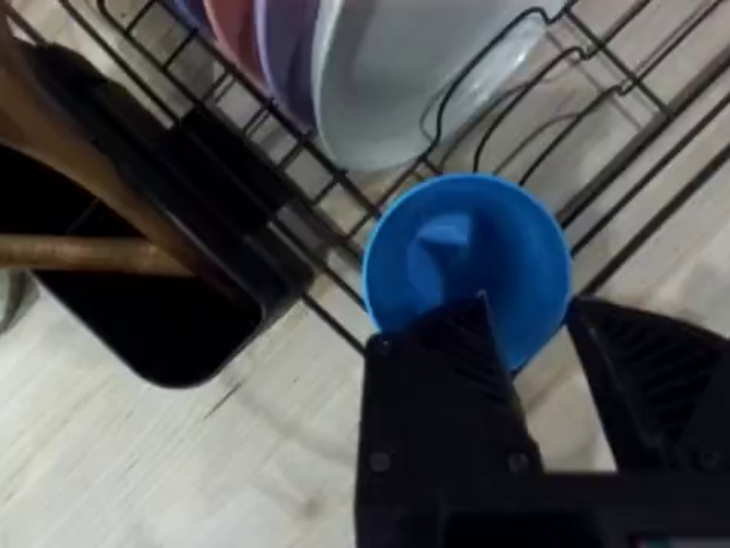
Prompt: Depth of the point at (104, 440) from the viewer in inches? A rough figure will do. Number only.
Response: 14

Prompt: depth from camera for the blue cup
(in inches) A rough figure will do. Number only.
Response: 11

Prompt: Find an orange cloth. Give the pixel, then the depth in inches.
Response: Orange cloth not visible

